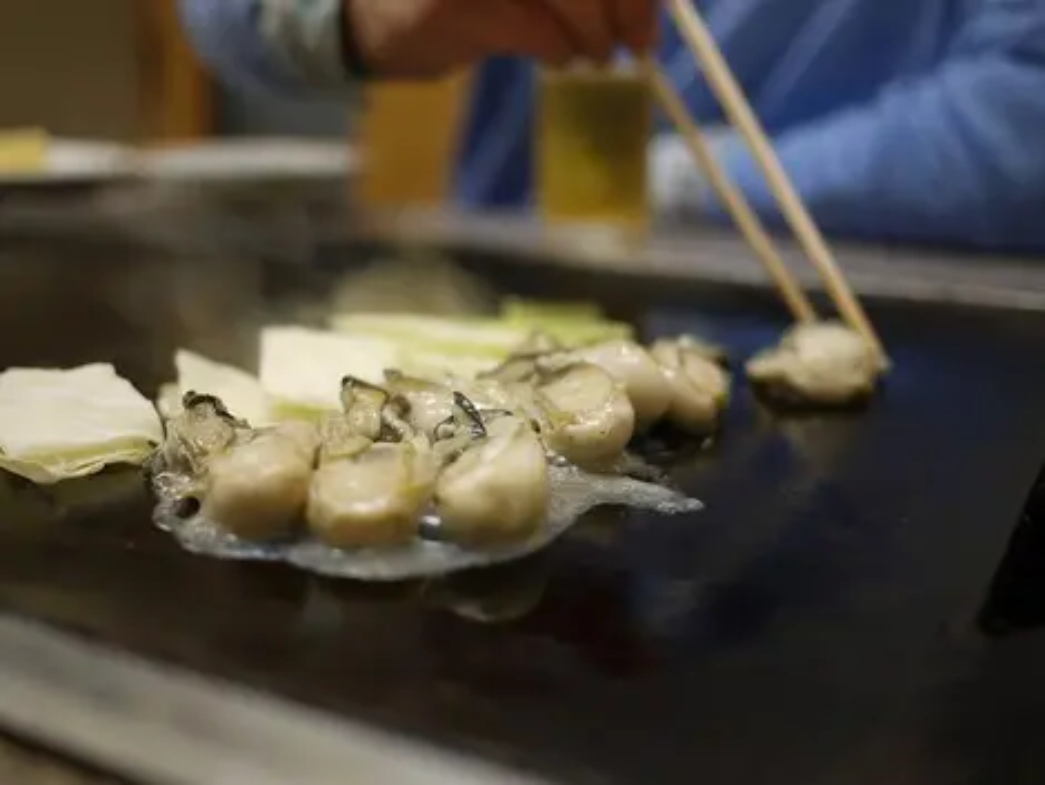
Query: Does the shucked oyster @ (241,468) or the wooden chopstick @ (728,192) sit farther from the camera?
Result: The wooden chopstick
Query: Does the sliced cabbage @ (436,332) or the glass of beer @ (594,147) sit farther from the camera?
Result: The glass of beer
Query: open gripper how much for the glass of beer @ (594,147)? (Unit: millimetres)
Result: Approx. 64 mm
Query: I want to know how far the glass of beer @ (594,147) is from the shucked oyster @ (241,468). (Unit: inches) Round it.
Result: Approx. 23 in
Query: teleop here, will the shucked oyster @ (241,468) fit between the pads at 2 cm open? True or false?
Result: False
